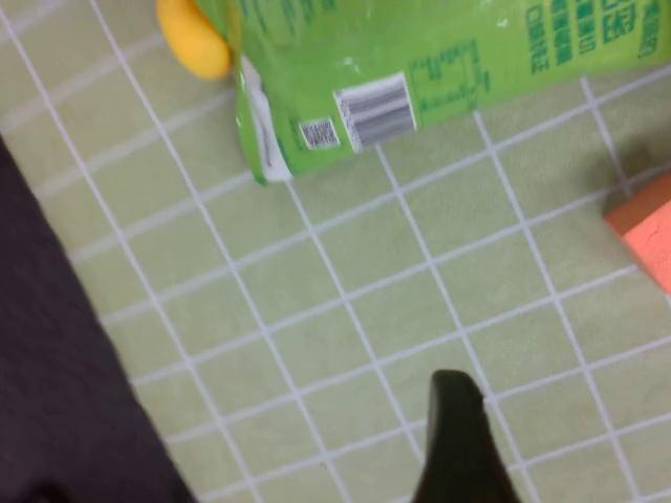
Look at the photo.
(1) what depth is the spot at (x=344, y=184) at
[centimeters]
Solution: 32.3
(2) Depth reading at the spot at (x=568, y=474) (centimeters)?
Solution: 33.8
(3) Is the spot at (x=322, y=232) more distant from the camera than 10 centimetres? Answer yes or no.
Solution: yes
(4) Say which is nearer to the lens: the spot at (x=244, y=18) or the spot at (x=156, y=487).
Solution: spot at (x=244, y=18)
(5) Find the depth of the spot at (x=373, y=297). [centimeters]
Solution: 33.3
(6) How much distance separates the camera from the spot at (x=73, y=135) (centimeters)?
Solution: 33.9
(7) Give the 3D distance separating the spot at (x=73, y=135) and the spot at (x=373, y=297). [centimeters]
Solution: 18.1
